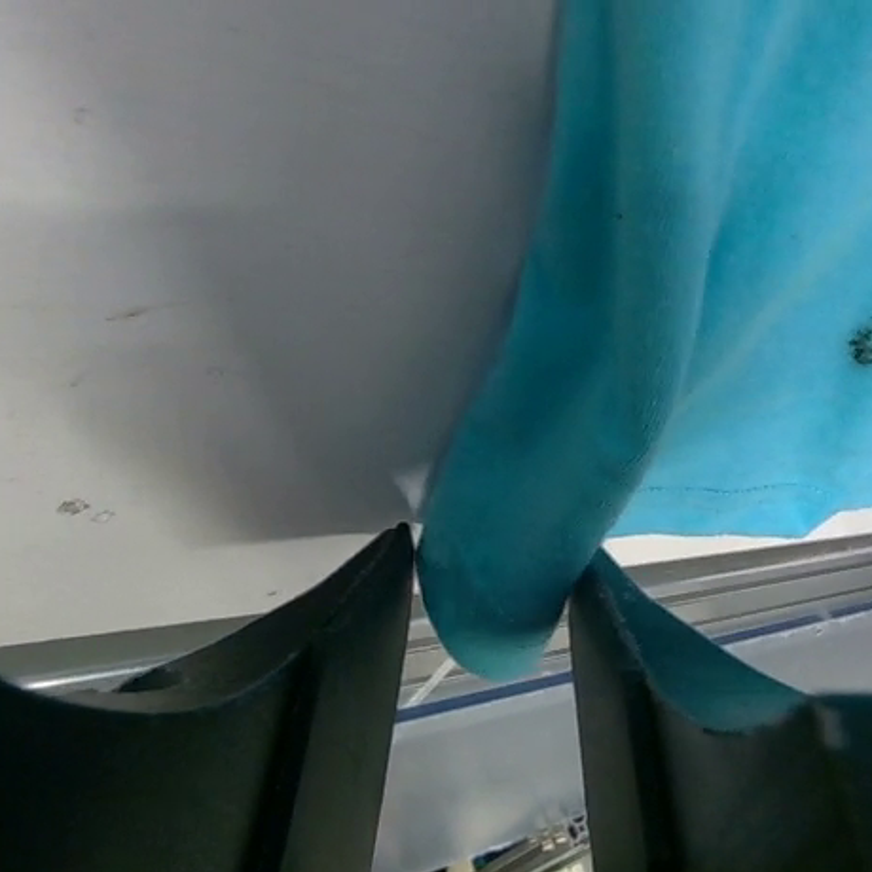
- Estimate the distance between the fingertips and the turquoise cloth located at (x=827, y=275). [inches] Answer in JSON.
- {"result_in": 3.2}
